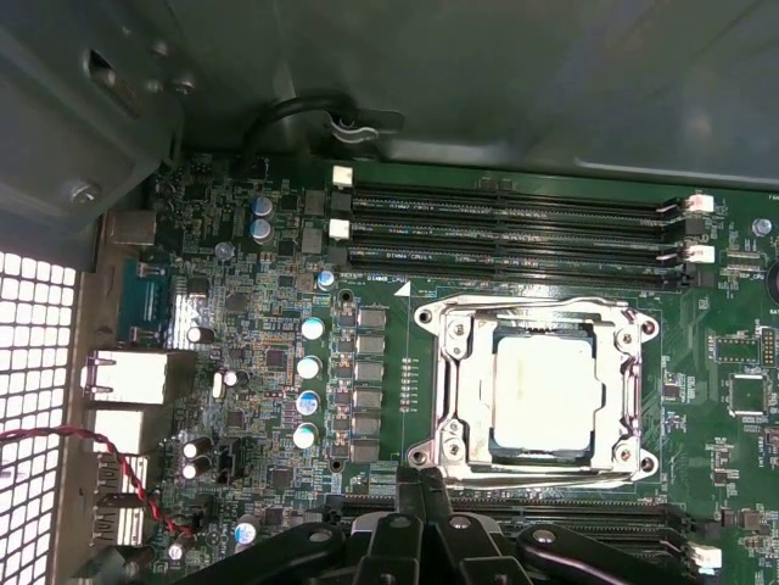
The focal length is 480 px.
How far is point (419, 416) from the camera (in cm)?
19.1
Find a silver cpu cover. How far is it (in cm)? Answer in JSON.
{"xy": [539, 374], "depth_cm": 18.8}
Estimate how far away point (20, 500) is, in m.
0.132
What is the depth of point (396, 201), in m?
0.197
